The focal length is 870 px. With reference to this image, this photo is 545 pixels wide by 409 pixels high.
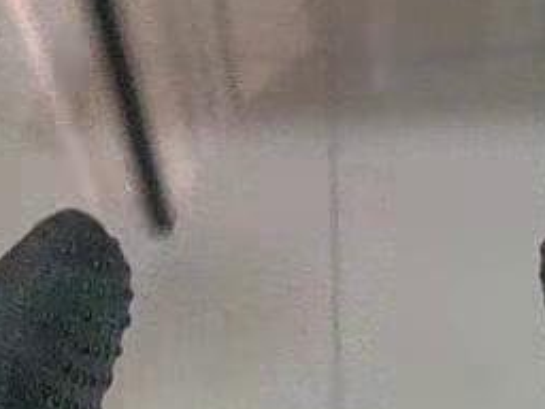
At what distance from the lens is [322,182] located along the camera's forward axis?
3.190 ft

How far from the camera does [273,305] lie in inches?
34.97

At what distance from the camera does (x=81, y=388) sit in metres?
0.085

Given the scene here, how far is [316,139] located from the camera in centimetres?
101.0

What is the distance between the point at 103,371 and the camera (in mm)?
94

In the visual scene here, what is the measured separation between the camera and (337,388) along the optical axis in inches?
32.68

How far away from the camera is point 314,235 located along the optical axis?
93.1cm
